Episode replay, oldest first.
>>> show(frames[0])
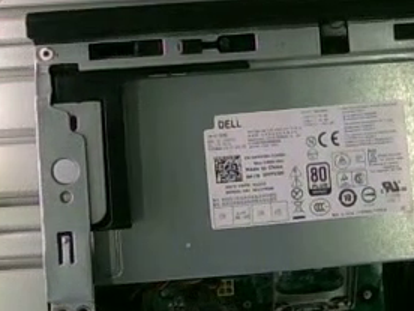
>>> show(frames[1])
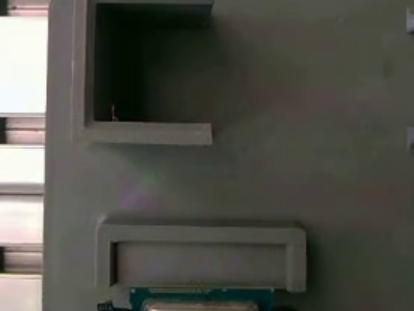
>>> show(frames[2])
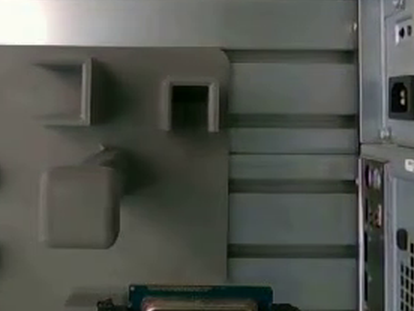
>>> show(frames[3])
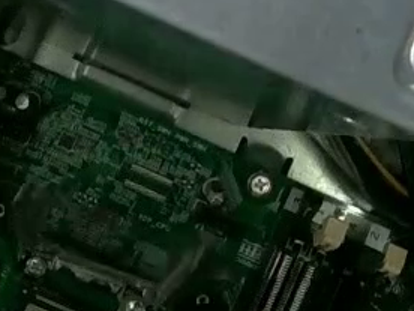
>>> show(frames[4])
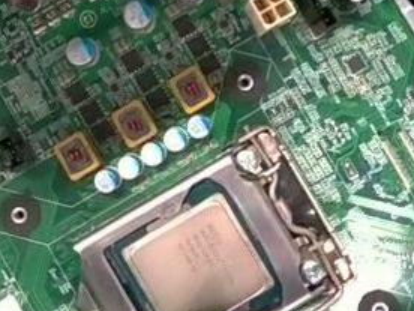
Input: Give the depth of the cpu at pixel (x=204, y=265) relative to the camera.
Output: Around 6.6 in.
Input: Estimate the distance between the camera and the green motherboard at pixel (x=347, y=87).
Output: Around 6.8 in.
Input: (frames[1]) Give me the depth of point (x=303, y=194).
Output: Around 7.1 in.
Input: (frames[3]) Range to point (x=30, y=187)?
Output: Around 7.9 in.
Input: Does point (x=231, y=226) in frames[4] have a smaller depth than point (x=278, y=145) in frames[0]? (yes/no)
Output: Yes.
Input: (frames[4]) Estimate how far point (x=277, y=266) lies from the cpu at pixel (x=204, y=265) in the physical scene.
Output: Around 0.8 in.
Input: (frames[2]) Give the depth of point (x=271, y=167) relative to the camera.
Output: Around 14.6 in.
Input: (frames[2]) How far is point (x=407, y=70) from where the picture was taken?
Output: Around 12.8 in.
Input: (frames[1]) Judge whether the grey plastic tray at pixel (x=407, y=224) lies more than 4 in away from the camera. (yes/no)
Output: Yes.
